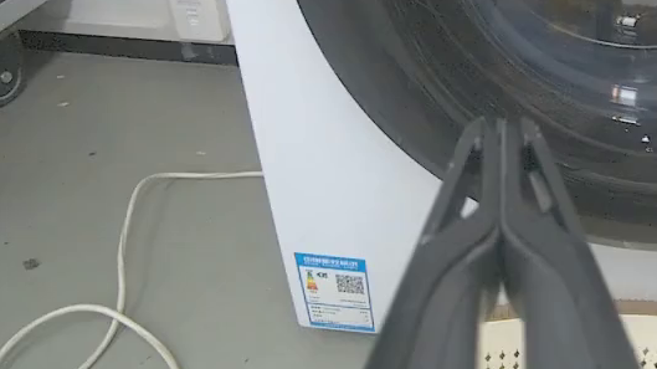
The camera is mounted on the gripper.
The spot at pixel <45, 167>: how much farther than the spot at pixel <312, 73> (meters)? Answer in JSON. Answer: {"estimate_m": 0.574}
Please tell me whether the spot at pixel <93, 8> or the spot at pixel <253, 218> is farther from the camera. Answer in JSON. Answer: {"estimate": "spot at pixel <93, 8>"}
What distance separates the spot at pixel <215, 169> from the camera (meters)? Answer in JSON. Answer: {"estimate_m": 0.973}
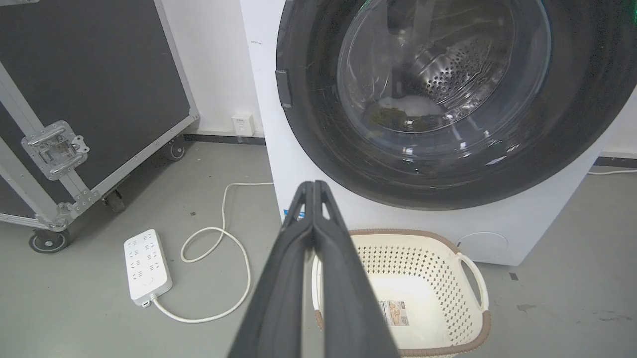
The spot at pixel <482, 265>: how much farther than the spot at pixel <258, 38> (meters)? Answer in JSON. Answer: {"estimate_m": 0.225}
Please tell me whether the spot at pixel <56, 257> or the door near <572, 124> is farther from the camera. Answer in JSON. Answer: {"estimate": "spot at pixel <56, 257>"}
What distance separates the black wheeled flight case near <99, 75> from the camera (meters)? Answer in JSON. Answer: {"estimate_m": 0.716}
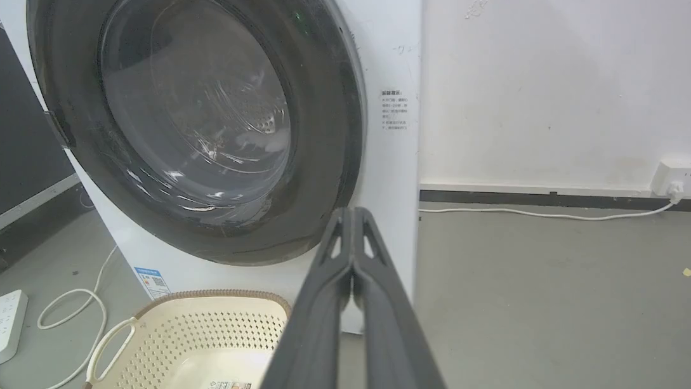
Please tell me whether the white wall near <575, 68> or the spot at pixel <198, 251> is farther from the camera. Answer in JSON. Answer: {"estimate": "white wall near <575, 68>"}
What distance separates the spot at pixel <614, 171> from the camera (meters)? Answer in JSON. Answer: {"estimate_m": 0.841}
